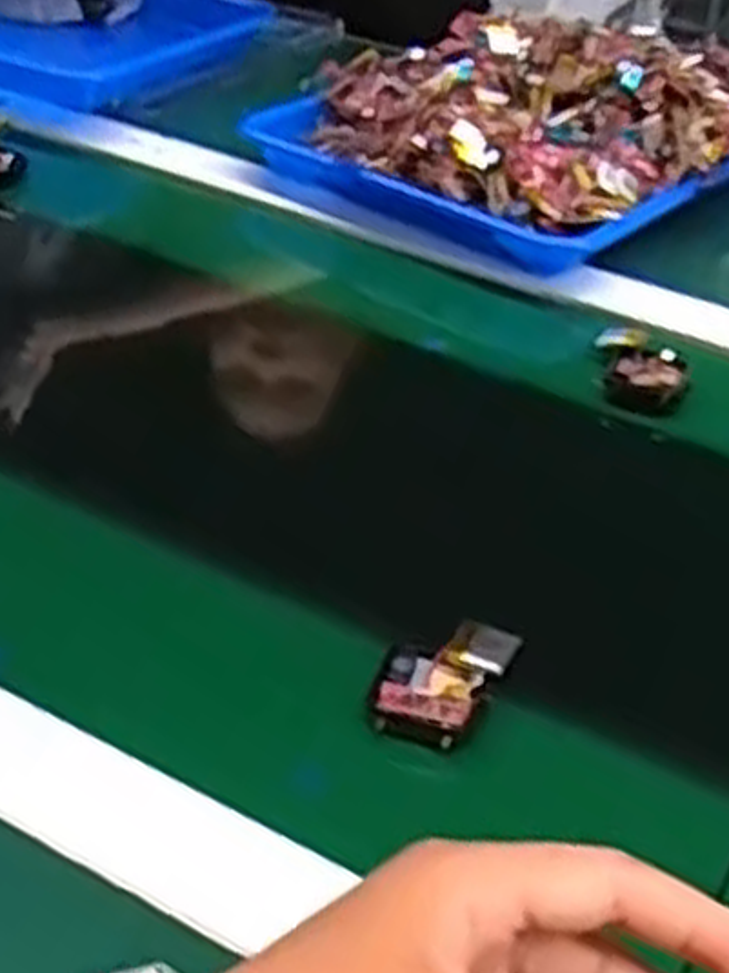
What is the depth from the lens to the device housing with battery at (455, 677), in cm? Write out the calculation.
Edge pixels: (472, 620), (402, 737)
True size parallel to the image plane ≈ 4.6 cm
Apparent size = sqrt((472 - 402)^2 + (737 - 620)^2) = 136 px
Focal length ≈ 1400 px
Distance from the camera = focal length * true size / apparent size = 1400 * 4.6 / 136 = 47.4 cm
